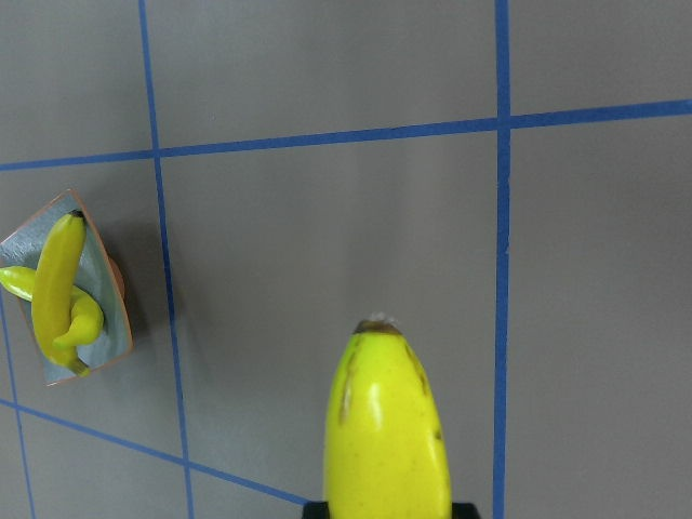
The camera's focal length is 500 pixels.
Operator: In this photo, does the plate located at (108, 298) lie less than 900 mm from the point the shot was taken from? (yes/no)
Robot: Yes
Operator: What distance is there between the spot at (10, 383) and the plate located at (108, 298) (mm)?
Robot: ~406 mm
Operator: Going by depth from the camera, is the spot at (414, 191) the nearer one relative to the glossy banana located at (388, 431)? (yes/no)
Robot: No
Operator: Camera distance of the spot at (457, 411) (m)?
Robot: ~0.455 m
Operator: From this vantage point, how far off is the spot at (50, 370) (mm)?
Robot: ~669 mm
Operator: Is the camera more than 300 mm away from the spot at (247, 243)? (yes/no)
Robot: Yes
